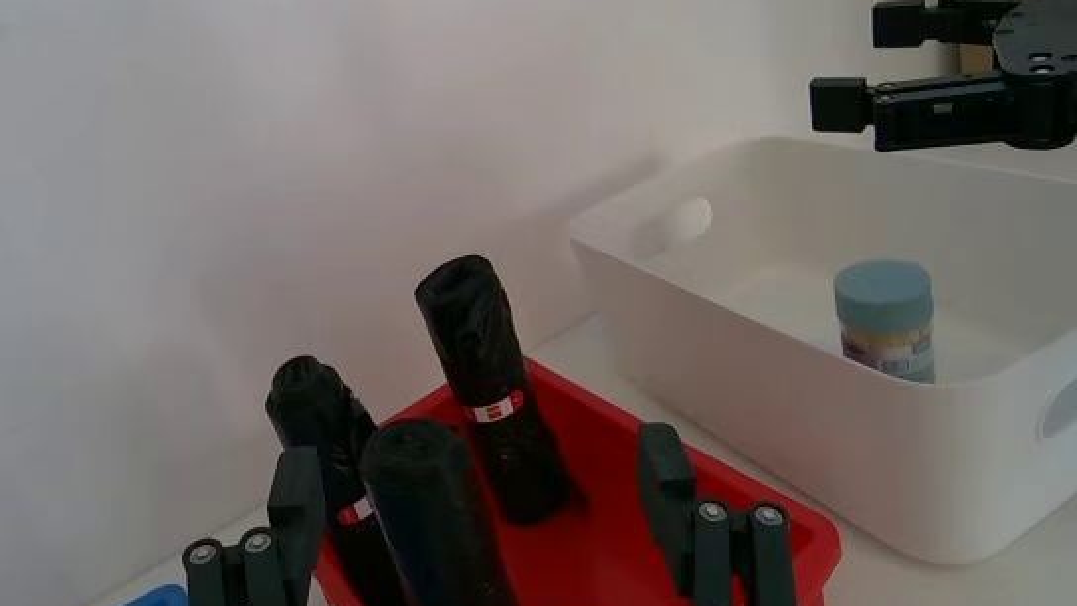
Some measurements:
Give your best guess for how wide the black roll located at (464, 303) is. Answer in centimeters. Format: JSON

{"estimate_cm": 3.8}

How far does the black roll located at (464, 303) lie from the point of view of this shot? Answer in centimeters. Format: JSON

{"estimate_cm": 39.2}

